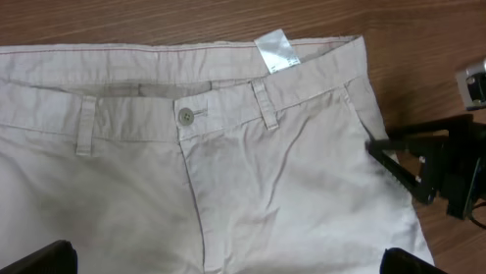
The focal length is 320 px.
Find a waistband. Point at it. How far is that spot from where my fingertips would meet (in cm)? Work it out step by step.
Where the fingertips would meet: pixel (227, 259), depth ≈ 9.5 cm
Waistband: pixel (25, 86), depth ≈ 29.1 cm
Ahead = object depth − fingertip depth = 29.1 − 9.5 = 19.6 cm
Right of the fingertips ≈ -18.8 cm
Down from the fingertips ≈ -8.8 cm
Straight-line distance = √(ahead² + right² + down²) = √(19.6² + (-18.8)² + (-8.8)²) = 28.5 cm
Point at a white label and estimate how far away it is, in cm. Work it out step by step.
Location: (280, 57)
Edges: (268, 34), (285, 68)
Span in the image = √((285 − 268)² + (68 − 34)²) = 38 px
Physical span ≈ 4.1 cm
Distance from the camera = focal length × physical span / span in the image = 320 × 4.1 / 38 = 34.5 cm
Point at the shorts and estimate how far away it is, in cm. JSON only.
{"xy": [173, 158], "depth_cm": 32.2}
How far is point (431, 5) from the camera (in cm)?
39.3
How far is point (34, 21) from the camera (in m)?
0.29
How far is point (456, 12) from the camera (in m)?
0.40
